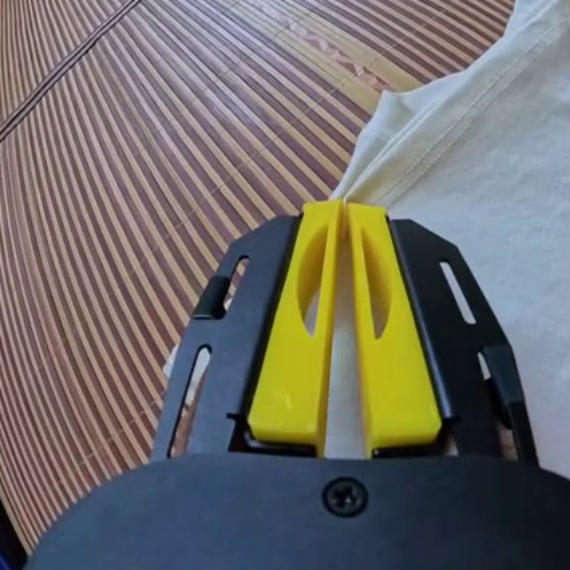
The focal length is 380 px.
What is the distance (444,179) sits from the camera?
20.2 centimetres

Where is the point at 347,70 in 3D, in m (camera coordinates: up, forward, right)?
(0.162, 0.251, 0.045)

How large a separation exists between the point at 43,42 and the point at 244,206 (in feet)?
1.671

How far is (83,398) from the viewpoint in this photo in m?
0.268

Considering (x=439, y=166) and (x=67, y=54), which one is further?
(x=67, y=54)

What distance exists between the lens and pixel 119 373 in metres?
0.262

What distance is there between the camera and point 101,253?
0.289m

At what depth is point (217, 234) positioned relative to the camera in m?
0.255

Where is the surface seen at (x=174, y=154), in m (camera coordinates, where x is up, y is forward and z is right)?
(0.101, 0.285, -0.091)

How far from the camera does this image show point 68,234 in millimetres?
309

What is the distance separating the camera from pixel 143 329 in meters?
0.260

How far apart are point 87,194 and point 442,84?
30.8 centimetres

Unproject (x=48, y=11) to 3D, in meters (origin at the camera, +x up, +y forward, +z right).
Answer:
(0.449, 0.479, -0.444)

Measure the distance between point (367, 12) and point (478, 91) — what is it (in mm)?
139

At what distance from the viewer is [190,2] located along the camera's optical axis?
33.7 centimetres

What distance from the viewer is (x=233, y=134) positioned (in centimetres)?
26.9

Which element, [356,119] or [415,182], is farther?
[356,119]

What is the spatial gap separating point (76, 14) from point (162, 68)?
30.9cm

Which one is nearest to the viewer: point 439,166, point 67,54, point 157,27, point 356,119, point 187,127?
point 439,166

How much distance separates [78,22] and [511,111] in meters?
0.582

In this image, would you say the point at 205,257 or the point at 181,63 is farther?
the point at 181,63

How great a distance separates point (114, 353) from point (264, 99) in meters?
0.223

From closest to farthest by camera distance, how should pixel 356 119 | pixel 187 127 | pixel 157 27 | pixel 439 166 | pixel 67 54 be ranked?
pixel 439 166
pixel 356 119
pixel 187 127
pixel 157 27
pixel 67 54
